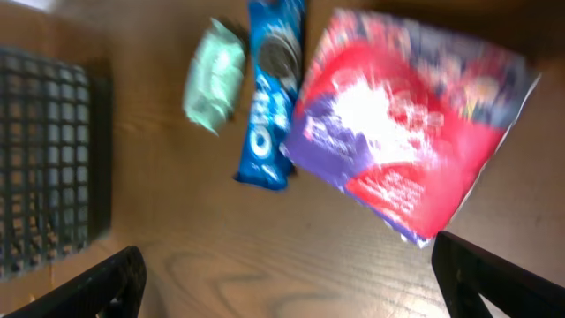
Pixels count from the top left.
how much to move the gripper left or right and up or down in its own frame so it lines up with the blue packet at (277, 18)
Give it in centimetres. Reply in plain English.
Aligning the claw with the blue packet at (277, 18) in the gripper frame takes 0.4 cm to the left and 7.9 cm up.

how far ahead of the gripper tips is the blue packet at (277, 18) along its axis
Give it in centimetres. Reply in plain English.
Ignoring sideways offset, the blue packet at (277, 18) is ahead of the fingertips along the tool axis by 22.1 cm.

